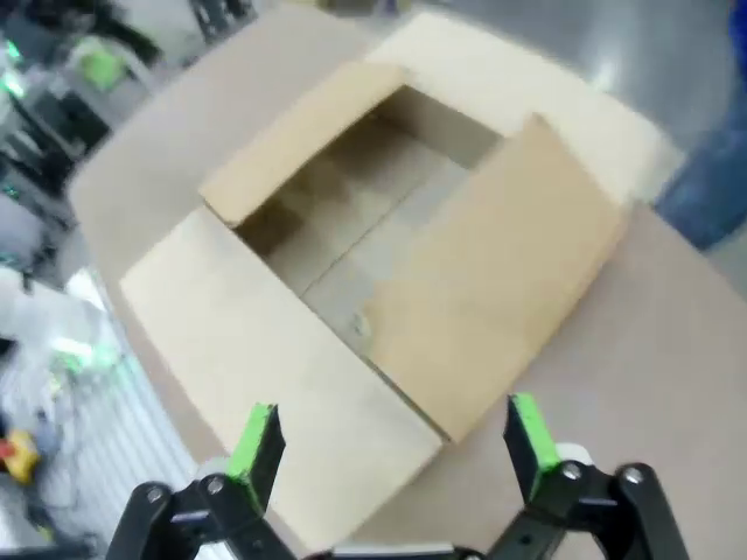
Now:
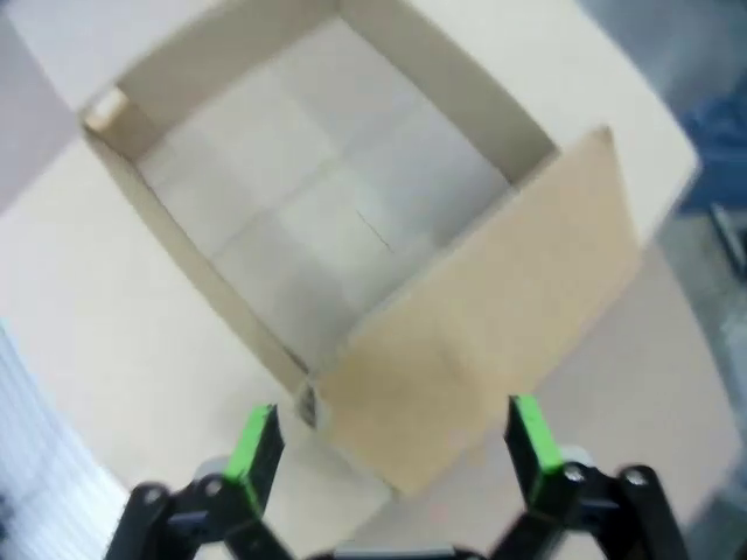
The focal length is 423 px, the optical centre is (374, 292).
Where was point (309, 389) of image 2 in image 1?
[354, 313]
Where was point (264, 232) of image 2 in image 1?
[338, 270]
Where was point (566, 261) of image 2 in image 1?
[539, 215]
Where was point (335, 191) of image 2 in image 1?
[388, 234]
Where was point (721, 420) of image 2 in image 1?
out of view
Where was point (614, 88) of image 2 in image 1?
[573, 101]
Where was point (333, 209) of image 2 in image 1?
[388, 246]
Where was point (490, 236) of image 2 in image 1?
[465, 198]
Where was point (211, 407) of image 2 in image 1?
[291, 365]
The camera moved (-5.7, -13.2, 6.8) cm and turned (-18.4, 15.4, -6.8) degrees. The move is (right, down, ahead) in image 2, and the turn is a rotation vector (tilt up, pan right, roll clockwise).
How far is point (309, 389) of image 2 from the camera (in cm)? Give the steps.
Same point in image 1: (354, 313)
Lens distortion: small
Without the rotation = (354, 313) rotated by (18.4, -15.4, 6.8) degrees = (238, 161)
Parallax in y = 161 - 389 = -228 px
Pixels from centre = 161 - 292 = -131 px
Depth = (focal length * move down - pixels from centre * move ahead) / parallax = (423 * (-13.2) - (-131) * 6.8) / (-228) = (-5583.6 - (-890.8)) / (-228) = -4692.8 / (-228) = 20.6 cm
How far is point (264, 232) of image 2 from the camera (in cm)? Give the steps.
Same point in image 1: (338, 270)
Lens distortion: small
Without the rotation = (338, 270) rotated by (18.4, -15.4, 6.8) degrees = (222, 107)
Parallax in y = 107 - 232 = -125 px
Pixels from centre = 107 - 292 = -185 px
Depth = (focal length * move down - pixels from centre * move ahead) / parallax = (423 * (-13.2) - (-185) * 6.8) / (-125) = (-5583.6 - (-1258)) / (-125) = -4325.6 / (-125) = 34.6 cm
